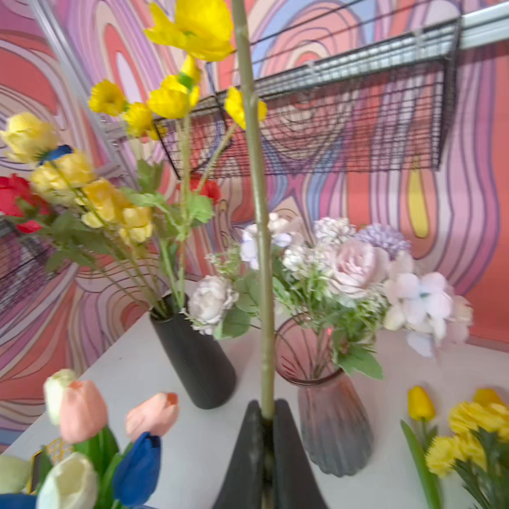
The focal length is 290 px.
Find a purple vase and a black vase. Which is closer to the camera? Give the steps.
Purple vase: at (334, 425), depth ≈ 36.6 cm
Black vase: at (199, 359), depth ≈ 50.0 cm
Depths: 36.6 < 50.0
Closer: purple vase
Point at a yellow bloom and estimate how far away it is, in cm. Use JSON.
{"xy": [108, 101], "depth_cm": 51.0}
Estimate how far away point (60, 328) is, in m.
0.741
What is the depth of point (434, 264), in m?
0.512
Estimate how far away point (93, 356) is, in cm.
81.5
